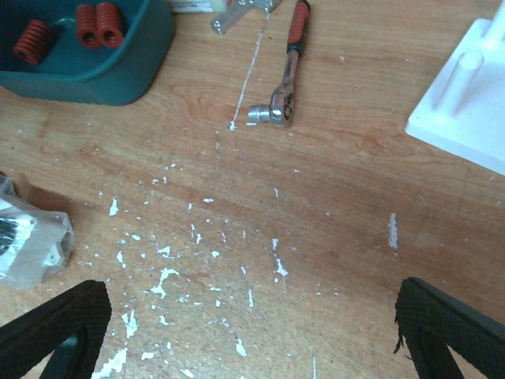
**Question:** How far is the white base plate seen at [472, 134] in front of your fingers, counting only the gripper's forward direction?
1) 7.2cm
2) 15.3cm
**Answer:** 2)

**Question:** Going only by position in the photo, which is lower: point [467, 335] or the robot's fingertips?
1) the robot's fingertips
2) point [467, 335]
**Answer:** 2)

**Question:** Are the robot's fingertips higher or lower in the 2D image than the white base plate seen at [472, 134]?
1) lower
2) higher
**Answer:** 1)

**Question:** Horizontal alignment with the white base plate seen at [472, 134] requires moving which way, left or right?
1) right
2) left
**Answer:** 1)

